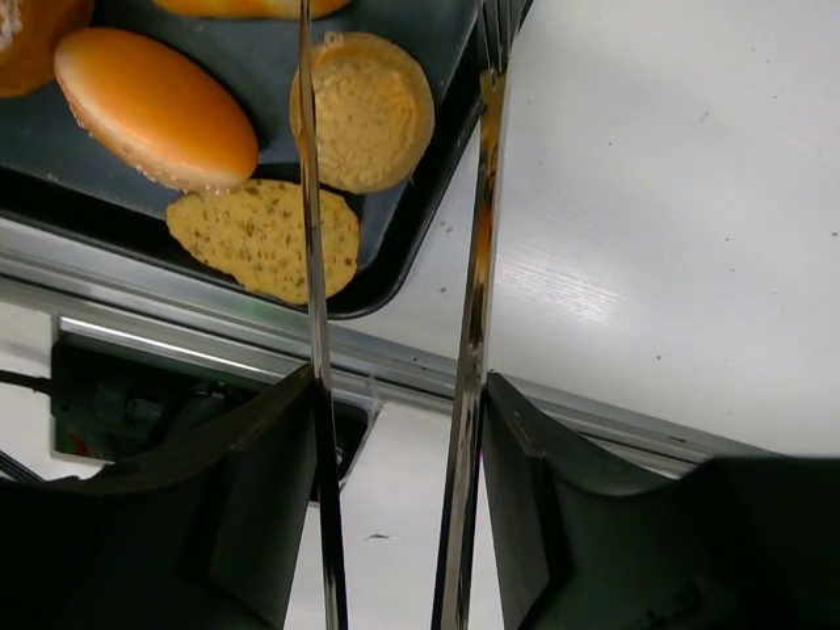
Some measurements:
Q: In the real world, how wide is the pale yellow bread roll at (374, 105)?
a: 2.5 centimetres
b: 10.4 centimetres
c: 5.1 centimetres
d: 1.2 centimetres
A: c
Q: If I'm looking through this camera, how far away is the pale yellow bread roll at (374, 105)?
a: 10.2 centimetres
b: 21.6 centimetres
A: b
